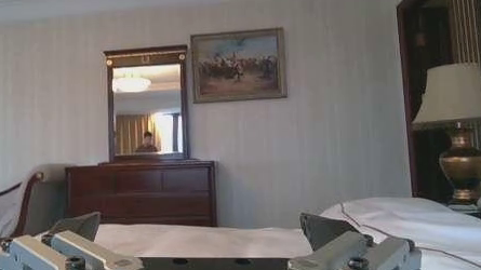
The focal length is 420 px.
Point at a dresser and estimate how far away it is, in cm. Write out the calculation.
Location: (141, 191)
Opposite edges: (67, 193), (215, 193)
Apparent size = 215 - 67 = 148 px
True size ≈ 110.8 cm
Depth = focal length · true size / apparent size = 420 · 110.8 / 148 = 314.4 cm
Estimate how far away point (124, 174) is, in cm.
312.4
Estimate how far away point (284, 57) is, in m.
3.483
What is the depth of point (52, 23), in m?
3.772
